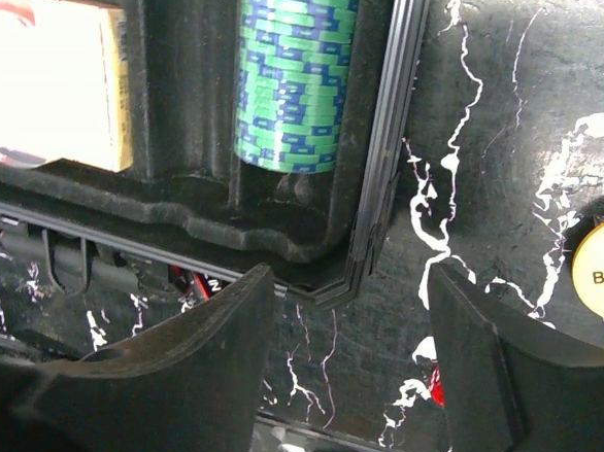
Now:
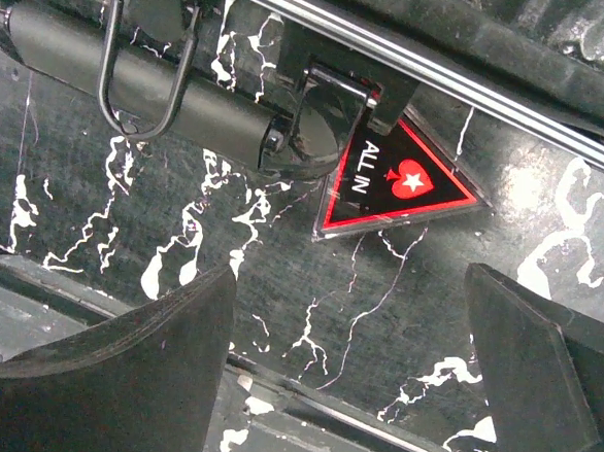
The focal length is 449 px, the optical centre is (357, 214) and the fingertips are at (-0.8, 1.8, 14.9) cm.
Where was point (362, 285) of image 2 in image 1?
[314, 335]
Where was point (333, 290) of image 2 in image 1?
[297, 344]
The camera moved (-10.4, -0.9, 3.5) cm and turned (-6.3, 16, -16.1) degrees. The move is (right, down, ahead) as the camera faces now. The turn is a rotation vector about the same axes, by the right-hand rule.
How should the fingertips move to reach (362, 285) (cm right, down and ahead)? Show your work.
In image 1: (314, 335)
Lens distortion: small
With the camera's turn undone = (314, 335) rotated by (6.3, -16, 16.1) degrees = (157, 255)
Disparity in x = 157 - 362 = -205 px
Pixels from centre = 157 - 357 = -200 px
Depth = (focal length * move right - pixels from centre * move ahead) / disparity = (449 * (-10.4) - (-200) * 3.5) / (-205) = (-4669.6 - (-700)) / (-205) = -3969.6 / (-205) = 19.4 cm
Right of the camera = (x - centre x) * depth / focal length = (362 - 357) * 19.4 / 449 = 0.2 cm
Down from the camera = (y - centre y) * depth / focal length = (285 - 214) * 19.4 / 449 = 3.1 cm
From the fingertips = (right, down, depth) - fingertips = (0.2, 3.1, 19.4) - (-0.8, 1.8, 14.9) = (1.0, 1.3, 4.5) cm
Between the fingers? no
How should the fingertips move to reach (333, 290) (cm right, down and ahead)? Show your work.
In image 1: (297, 344)
Lens distortion: small
With the camera's turn undone = (297, 344) rotated by (6.3, -16, 16.1) degrees = (135, 260)
Disparity in x = 135 - 333 = -198 px
Pixels from centre = 135 - 357 = -222 px
Depth = (focal length * move right - pixels from centre * move ahead) / disparity = (449 * (-10.4) - (-222) * 3.5) / (-198) = (-4669.6 - (-777)) / (-198) = -3892.6 / (-198) = 19.7 cm
Right of the camera = (x - centre x) * depth / focal length = (333 - 357) * 19.7 / 449 = -1.1 cm
Down from the camera = (y - centre y) * depth / focal length = (290 - 214) * 19.7 / 449 = 3.3 cm
From the fingertips = (right, down, depth) - fingertips = (-1.1, 3.3, 19.7) - (-0.8, 1.8, 14.9) = (-0.3, 1.5, 4.8) cm
Between the fingers? no
